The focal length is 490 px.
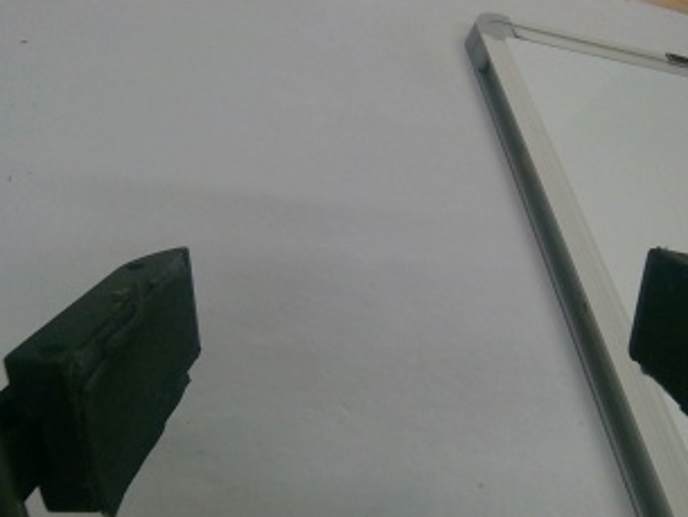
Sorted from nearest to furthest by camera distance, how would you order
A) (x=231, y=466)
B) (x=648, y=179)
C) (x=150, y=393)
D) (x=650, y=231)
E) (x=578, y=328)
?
(x=150, y=393)
(x=231, y=466)
(x=578, y=328)
(x=650, y=231)
(x=648, y=179)

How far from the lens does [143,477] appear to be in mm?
119

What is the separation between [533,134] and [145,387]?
204mm

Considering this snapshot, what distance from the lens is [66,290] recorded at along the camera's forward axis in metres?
0.14

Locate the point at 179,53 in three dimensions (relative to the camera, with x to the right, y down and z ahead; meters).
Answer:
(-0.070, -0.088, 0.212)

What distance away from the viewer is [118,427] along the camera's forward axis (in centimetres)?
7.2

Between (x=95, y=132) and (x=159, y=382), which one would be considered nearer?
(x=159, y=382)

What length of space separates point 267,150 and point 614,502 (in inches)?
6.66

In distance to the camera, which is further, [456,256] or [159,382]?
[456,256]

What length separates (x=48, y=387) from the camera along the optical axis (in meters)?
0.06

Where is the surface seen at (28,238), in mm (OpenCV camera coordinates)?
(-93, -6, 148)

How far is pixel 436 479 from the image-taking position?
0.14 meters

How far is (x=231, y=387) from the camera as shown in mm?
137

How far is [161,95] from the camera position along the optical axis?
0.20 metres

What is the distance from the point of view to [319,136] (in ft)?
0.67

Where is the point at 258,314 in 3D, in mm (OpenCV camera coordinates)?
(-26, 17, 152)

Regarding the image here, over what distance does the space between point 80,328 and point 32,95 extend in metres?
0.15

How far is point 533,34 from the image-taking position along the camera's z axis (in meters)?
0.28

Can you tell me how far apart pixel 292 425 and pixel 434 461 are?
0.04 meters

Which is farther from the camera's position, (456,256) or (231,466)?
(456,256)

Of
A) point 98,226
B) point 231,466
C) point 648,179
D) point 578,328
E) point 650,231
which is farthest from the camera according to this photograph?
point 648,179

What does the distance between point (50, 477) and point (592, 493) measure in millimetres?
146

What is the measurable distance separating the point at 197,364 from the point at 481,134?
16.9cm
